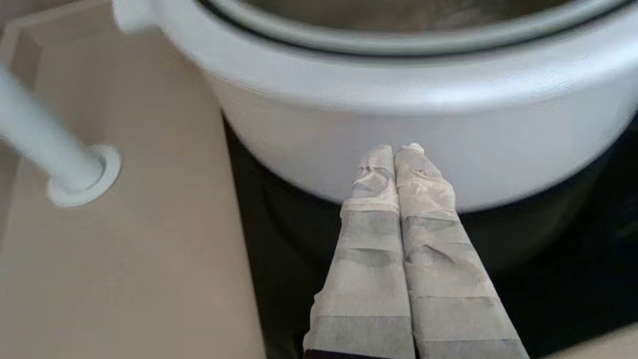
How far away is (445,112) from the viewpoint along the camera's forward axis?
0.613 feet

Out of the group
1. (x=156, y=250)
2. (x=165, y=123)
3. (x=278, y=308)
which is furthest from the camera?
(x=165, y=123)

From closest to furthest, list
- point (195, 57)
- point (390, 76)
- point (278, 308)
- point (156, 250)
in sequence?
point (390, 76)
point (195, 57)
point (278, 308)
point (156, 250)

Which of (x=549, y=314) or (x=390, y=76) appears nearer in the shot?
(x=390, y=76)

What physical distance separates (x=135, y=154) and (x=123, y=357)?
160 mm

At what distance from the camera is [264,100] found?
0.226 m

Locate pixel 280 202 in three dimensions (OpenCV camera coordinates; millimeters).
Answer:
(-25, 15, 306)

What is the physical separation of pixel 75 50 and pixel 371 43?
15.00 inches

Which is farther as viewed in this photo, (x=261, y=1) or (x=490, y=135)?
(x=261, y=1)

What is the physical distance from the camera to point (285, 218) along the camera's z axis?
298mm

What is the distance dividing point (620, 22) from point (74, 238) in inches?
13.79

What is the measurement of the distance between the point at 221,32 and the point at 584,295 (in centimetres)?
24.0

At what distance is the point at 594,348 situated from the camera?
0.220 meters

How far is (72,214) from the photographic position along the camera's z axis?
13.31 inches

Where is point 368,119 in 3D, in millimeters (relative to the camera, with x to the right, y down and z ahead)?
(24, -28, 208)

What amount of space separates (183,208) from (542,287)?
240 mm

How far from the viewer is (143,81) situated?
416 mm

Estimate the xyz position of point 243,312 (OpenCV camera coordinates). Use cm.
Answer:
(-4.5, 7.9, 26.8)

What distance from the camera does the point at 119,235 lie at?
12.52 inches

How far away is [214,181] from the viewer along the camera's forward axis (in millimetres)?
331

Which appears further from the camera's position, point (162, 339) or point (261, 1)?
point (261, 1)

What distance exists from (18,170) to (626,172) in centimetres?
45.1

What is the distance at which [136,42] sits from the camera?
0.451 meters
